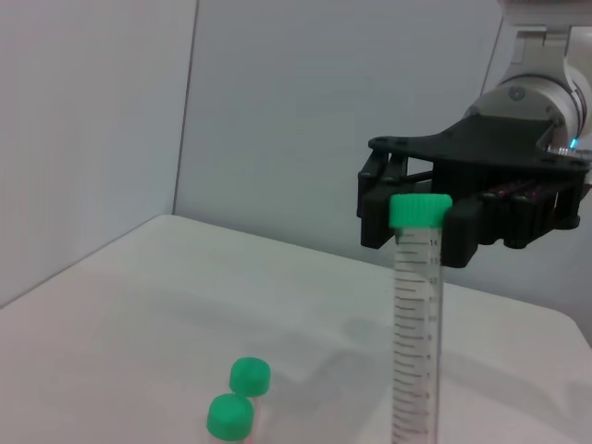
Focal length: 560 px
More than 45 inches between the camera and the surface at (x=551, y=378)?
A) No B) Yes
A) No
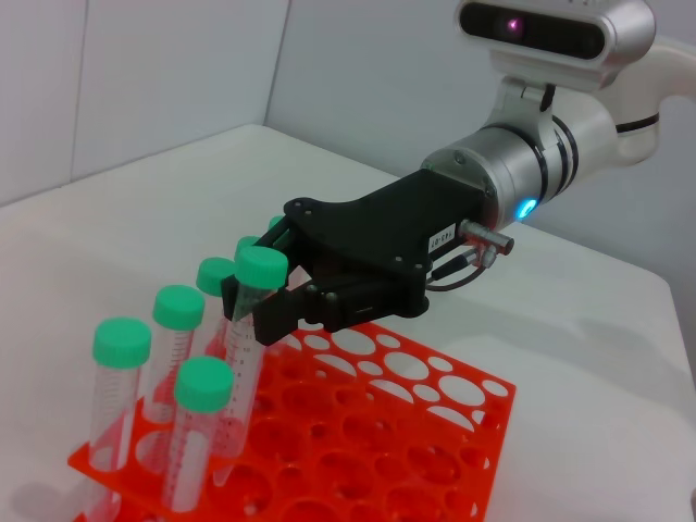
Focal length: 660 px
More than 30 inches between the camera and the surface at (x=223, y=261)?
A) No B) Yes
A) No
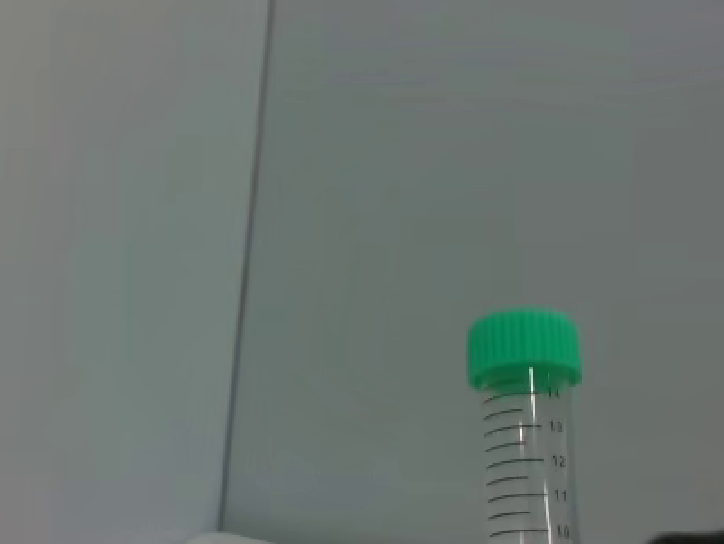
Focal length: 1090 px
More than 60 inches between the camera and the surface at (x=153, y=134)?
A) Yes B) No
B) No
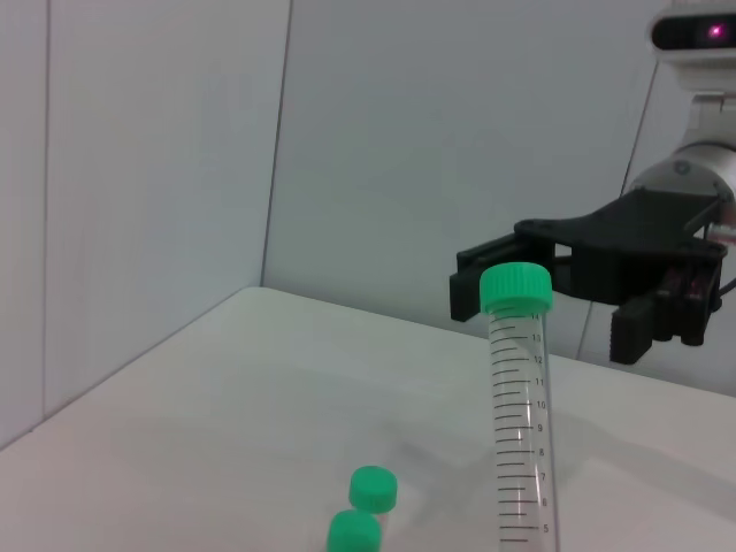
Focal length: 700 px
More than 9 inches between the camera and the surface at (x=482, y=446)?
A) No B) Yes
B) Yes
